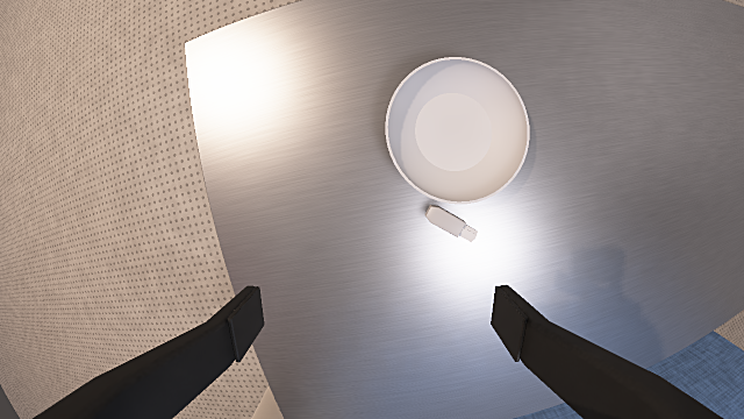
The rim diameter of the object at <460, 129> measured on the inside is 4.6 inches.
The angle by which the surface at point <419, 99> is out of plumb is 54°.
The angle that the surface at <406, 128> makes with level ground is 37°.
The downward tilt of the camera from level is 80°.
